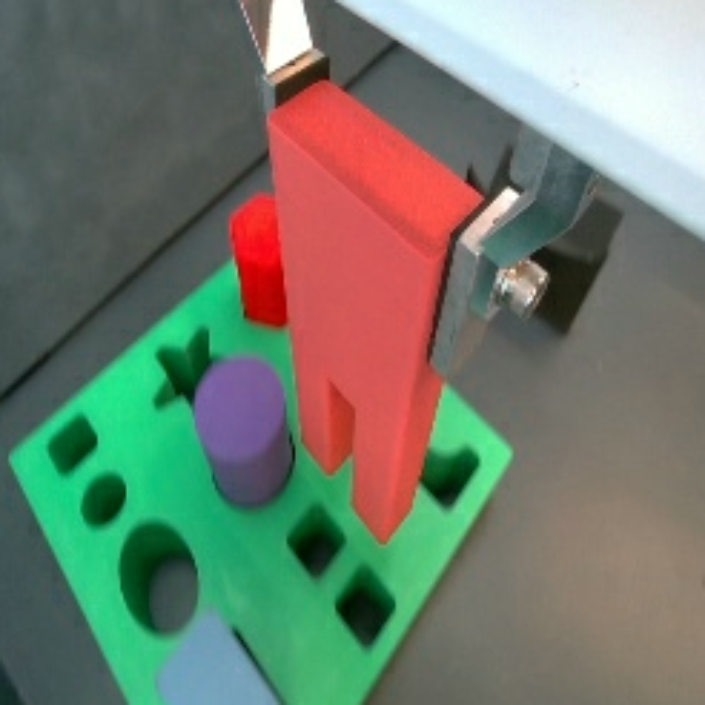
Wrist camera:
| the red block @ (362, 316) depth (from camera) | 5.8 inches. |
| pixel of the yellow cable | Not found. |
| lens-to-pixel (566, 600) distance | 11.9 inches. |
